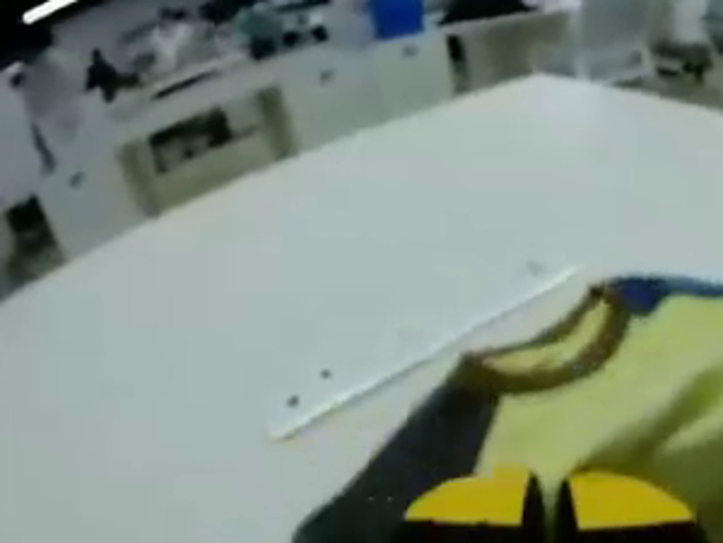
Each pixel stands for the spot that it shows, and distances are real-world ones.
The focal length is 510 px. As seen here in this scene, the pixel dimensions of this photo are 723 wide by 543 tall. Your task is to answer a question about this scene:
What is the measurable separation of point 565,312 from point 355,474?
0.637ft

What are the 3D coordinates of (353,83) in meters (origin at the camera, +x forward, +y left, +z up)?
(2.154, 0.072, 0.807)

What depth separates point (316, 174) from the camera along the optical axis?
777 mm

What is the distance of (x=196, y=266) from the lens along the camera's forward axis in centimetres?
62.2

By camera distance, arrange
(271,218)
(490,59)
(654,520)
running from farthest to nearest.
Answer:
(490,59) → (271,218) → (654,520)

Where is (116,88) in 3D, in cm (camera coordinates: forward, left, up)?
(487.6, 281.0, 183.2)

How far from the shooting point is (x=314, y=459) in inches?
12.57

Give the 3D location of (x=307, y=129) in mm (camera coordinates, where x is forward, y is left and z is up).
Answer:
(2166, 258, 598)

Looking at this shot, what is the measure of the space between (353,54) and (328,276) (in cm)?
186.4

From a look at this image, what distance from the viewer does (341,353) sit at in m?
0.401

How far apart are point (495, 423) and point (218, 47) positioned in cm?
579.1

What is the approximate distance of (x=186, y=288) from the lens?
581 mm

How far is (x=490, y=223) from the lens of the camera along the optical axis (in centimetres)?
50.7

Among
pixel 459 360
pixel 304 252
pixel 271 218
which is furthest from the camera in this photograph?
pixel 271 218

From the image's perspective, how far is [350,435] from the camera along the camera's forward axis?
12.90 inches

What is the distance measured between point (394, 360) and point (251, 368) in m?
0.127

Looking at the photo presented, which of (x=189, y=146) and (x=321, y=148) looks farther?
(x=189, y=146)

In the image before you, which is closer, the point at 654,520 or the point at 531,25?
the point at 654,520

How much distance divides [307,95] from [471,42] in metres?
1.838

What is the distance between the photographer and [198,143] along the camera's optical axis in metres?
4.445

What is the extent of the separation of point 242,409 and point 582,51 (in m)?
2.276

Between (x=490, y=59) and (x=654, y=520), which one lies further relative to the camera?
(x=490, y=59)

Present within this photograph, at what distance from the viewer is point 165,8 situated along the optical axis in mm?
5139
